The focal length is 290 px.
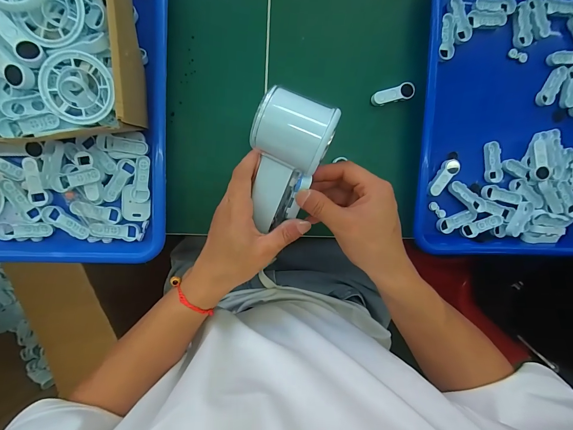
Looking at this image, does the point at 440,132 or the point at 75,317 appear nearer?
the point at 440,132

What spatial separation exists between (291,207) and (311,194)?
0.028 meters

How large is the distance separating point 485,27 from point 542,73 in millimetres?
97

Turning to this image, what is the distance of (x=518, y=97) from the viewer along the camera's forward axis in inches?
14.34

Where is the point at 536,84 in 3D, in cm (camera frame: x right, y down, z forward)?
(31.1, -16.2, 36.6)

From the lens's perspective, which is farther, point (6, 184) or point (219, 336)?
point (6, 184)

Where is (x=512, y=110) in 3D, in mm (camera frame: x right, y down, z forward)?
(280, -130, 364)

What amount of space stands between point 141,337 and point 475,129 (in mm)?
439

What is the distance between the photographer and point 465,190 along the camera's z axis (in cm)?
36.1

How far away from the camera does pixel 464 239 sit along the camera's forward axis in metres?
0.369

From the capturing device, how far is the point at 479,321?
2.313 feet

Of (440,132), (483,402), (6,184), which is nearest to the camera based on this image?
(483,402)

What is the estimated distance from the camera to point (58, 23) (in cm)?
24.2

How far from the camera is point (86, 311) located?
23.93 inches

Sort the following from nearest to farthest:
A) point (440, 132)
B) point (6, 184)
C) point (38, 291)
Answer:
point (6, 184)
point (440, 132)
point (38, 291)

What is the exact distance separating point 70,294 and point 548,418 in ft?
2.429

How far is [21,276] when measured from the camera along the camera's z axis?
54.3 centimetres

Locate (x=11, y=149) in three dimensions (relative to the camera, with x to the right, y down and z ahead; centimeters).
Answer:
(-28.0, -6.7, 30.0)

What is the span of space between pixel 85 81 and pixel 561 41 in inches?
20.68

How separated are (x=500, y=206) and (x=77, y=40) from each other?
48.5 cm

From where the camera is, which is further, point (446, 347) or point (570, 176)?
point (570, 176)

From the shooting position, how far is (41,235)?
0.316 metres

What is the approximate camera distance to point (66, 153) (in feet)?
1.000
